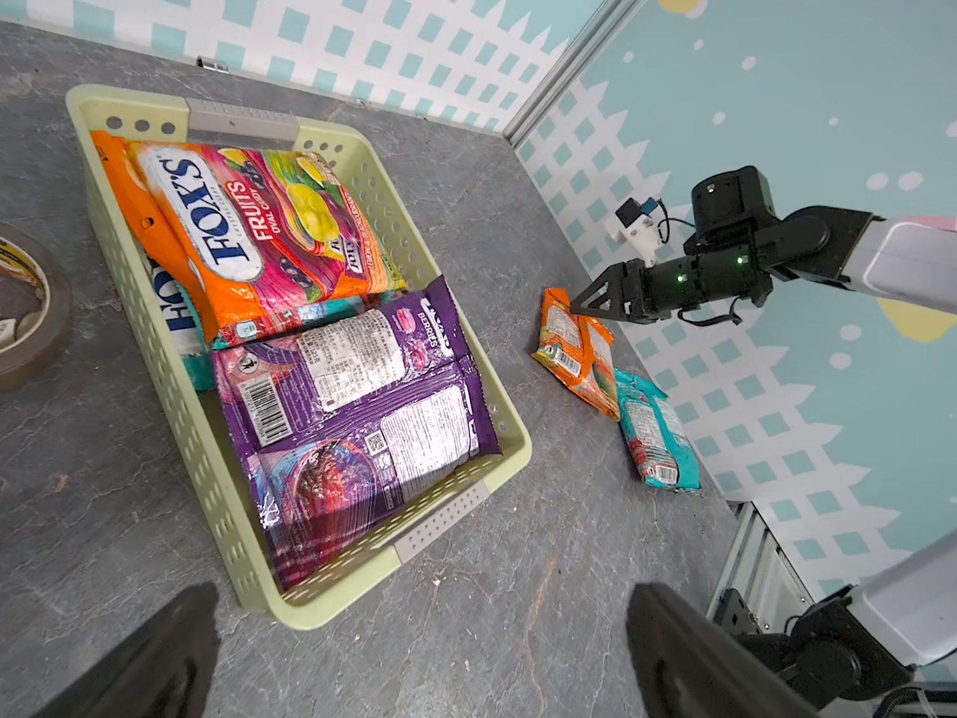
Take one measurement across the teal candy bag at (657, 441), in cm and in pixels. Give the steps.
Actual size: about 16.3 cm
Endpoints: (630, 374), (677, 489)
Size in the image = sqrt((677 - 630)^2 + (489 - 374)^2) = 124 px
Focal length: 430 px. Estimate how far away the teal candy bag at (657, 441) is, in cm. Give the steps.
Depth = focal length * actual size / size in the image = 430 * 16.3 / 124 = 56.5 cm
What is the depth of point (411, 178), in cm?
54.3
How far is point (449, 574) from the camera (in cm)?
32.9
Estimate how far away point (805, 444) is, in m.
0.620
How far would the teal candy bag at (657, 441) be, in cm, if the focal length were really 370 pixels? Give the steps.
Depth = focal length * actual size / size in the image = 370 * 16.3 / 124 = 48.6 cm
